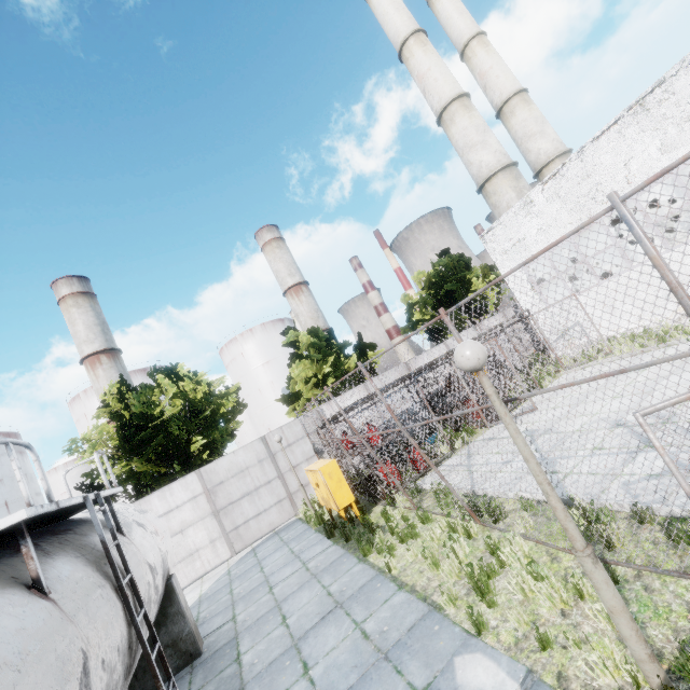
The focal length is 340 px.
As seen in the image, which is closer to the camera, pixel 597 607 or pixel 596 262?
pixel 597 607

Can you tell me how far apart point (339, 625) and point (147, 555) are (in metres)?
3.85

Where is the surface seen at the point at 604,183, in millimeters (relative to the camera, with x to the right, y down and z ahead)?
(10310, -6409, 13719)

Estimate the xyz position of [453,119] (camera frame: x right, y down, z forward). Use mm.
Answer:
(7685, -16019, 24469)

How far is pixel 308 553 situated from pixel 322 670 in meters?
4.85

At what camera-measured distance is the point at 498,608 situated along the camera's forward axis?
4773mm

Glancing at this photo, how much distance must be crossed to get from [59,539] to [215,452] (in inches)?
560

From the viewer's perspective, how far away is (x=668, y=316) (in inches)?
535

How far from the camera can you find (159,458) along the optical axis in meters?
16.4

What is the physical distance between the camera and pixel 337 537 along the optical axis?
1023 cm

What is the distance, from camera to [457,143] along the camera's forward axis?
24.8 m

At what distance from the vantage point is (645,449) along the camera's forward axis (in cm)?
664

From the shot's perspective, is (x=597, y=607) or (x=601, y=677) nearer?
(x=601, y=677)

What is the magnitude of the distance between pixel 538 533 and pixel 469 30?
3742cm

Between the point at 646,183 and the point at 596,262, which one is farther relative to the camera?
the point at 596,262

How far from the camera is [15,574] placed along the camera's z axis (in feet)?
11.6

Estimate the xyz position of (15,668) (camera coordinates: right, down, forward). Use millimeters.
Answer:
(-2445, 2405, 2561)

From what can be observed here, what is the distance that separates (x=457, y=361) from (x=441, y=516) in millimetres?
6291

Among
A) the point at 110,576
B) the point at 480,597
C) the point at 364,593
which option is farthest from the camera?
the point at 364,593

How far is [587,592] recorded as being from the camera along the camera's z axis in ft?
13.9

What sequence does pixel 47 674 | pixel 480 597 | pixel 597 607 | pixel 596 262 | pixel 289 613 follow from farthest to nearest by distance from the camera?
pixel 596 262, pixel 289 613, pixel 480 597, pixel 597 607, pixel 47 674

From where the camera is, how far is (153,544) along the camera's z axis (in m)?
7.41

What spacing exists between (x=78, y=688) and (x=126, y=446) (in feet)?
54.1
